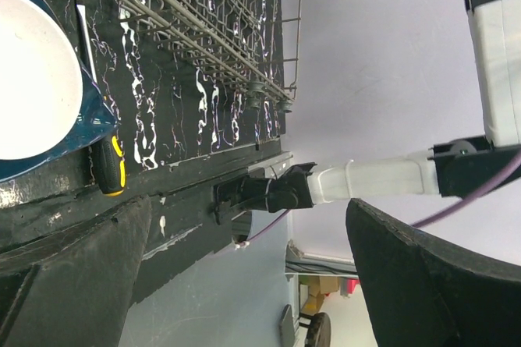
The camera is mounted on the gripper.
Which is it for the rack at x=206, y=29 to reach the white bowl at x=4, y=72: farther from the camera, or closer to it? Answer: Closer
Relative to the yellow-and-black screwdriver at x=105, y=148, is the rack at x=206, y=29 on the left or the right in the image? Answer: Right
Name the horizontal side of the gripper, as seen in the picture, where the white bowl at x=4, y=72 is. Answer: Left
When the yellow-and-black screwdriver at x=105, y=148 is moved over to the white bowl at x=4, y=72, does it end up farther from the camera or closer to it? Answer: Closer
